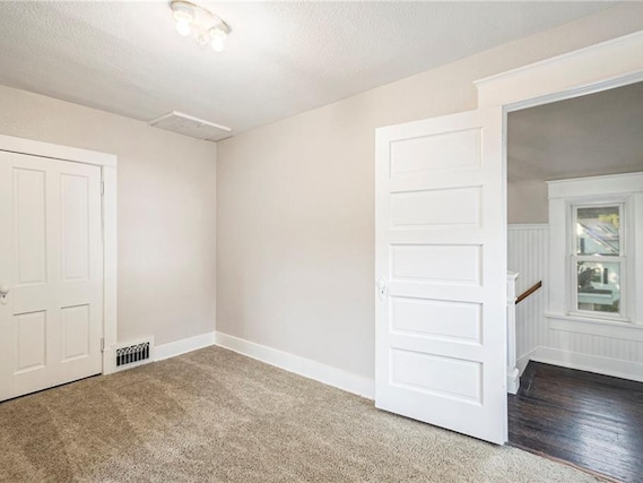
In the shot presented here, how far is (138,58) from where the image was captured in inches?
91.1

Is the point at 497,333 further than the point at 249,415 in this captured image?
No

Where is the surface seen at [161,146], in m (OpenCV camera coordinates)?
(-1.73, -1.03, 3.68)

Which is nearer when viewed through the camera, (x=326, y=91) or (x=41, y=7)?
(x=41, y=7)

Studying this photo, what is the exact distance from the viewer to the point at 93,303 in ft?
10.5

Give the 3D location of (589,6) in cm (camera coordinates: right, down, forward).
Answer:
(144, -126, 177)

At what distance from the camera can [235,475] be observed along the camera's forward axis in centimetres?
185

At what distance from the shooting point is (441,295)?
2272 mm

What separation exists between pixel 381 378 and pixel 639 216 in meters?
3.26

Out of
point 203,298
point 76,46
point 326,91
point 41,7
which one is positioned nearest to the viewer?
point 41,7

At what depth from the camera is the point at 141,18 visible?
1902 mm

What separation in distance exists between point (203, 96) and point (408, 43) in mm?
1755

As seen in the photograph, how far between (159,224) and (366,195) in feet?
7.55

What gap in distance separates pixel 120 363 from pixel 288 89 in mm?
3034

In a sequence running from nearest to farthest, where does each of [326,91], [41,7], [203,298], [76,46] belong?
[41,7] < [76,46] < [326,91] < [203,298]

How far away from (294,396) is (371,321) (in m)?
0.89

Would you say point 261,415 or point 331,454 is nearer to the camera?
point 331,454

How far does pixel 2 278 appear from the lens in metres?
2.73

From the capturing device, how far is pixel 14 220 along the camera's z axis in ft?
9.05

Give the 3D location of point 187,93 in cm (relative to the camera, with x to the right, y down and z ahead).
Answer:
(-113, -125, 286)

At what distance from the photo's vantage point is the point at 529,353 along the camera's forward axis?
12.6ft

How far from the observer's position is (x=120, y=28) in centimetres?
199

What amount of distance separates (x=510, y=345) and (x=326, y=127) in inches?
98.4
